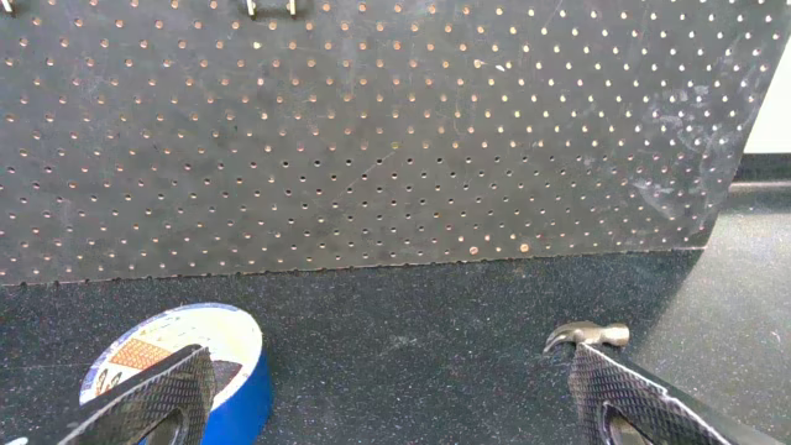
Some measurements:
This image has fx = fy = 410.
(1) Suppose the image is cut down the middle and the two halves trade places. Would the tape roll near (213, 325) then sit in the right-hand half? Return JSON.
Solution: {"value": "yes"}
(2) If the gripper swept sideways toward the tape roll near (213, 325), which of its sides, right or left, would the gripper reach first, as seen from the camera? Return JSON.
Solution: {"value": "right"}
